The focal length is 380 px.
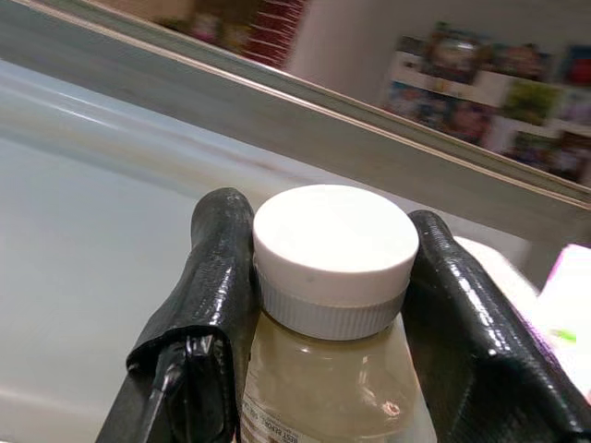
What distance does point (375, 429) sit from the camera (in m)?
0.084

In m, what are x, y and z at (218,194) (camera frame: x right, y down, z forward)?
(-0.020, -0.006, 0.093)

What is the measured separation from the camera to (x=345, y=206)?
84 millimetres

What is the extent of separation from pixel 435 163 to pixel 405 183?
0.020 meters

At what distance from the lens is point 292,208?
0.082 metres

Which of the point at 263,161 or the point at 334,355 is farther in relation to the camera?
the point at 263,161

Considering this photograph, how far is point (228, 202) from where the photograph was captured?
0.088 metres

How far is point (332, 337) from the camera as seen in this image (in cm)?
7.5

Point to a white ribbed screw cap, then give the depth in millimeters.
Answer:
(335, 249), 70 millimeters

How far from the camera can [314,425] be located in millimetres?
83

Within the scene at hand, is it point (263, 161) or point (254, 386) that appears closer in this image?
point (254, 386)

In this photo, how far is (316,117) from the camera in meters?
0.207

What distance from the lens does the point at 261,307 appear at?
7.7cm

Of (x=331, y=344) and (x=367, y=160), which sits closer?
(x=331, y=344)

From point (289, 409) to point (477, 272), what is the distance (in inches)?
1.97

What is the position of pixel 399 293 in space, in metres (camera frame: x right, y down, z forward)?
(0.020, 0.015, 0.074)

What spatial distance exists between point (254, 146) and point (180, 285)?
158mm

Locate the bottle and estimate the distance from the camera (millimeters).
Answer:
(327, 369), 78 millimeters

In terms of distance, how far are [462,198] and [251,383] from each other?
0.190 m
